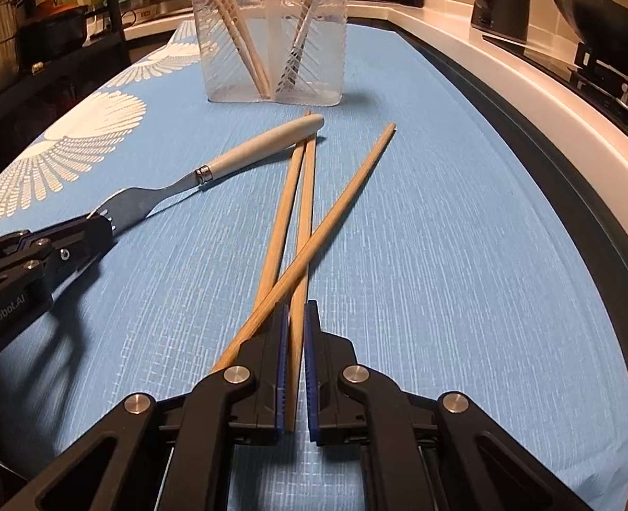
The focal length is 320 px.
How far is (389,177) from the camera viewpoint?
200 millimetres

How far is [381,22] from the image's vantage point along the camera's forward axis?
2.382 feet

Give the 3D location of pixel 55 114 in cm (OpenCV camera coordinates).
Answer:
(-66.3, -35.3, 56.5)

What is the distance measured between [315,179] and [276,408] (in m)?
0.152

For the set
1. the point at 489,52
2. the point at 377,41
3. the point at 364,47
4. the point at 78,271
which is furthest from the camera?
the point at 377,41

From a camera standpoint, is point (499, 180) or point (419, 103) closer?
point (499, 180)

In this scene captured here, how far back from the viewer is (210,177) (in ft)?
0.620

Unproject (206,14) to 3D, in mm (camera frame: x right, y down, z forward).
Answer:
(-98, -224, 225)

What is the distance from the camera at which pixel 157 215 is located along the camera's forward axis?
17.3cm

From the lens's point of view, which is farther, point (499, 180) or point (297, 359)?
point (499, 180)

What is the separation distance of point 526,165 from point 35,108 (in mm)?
940

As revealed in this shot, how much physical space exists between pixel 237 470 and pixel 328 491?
32 mm

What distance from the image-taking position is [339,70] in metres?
0.260

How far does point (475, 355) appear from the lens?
12.0 cm

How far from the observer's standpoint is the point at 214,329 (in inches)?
4.97

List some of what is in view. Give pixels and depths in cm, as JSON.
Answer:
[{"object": "worktop", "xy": [478, 259], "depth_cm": 15.5}]

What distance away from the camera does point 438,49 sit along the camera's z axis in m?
0.439

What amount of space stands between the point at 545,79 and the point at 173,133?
42.0cm
